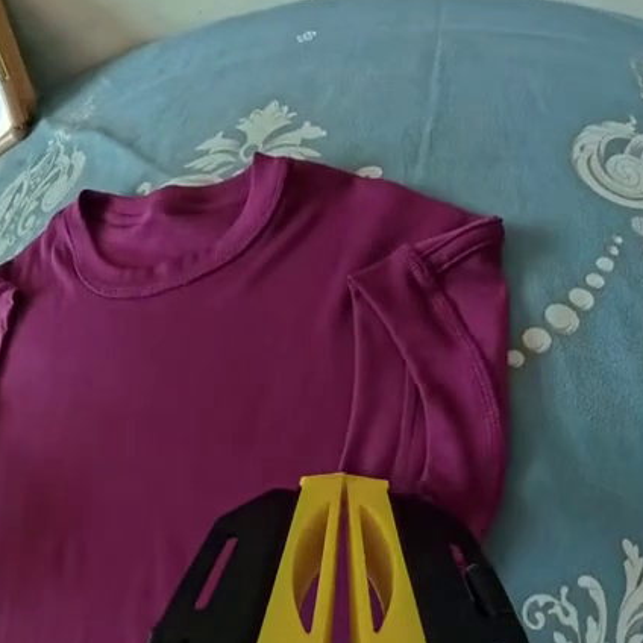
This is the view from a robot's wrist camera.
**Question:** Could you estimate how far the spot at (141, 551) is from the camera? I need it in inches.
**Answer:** 11.1

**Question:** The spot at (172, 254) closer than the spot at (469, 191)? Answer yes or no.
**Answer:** no

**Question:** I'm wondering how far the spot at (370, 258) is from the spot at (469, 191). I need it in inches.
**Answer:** 4.3

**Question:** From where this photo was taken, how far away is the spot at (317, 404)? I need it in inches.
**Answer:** 11.8

